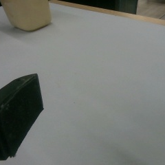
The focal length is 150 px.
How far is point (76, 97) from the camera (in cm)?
19.5
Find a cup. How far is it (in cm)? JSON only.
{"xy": [28, 13], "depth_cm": 32.8}
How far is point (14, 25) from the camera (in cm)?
36.0
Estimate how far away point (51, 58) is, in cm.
26.8
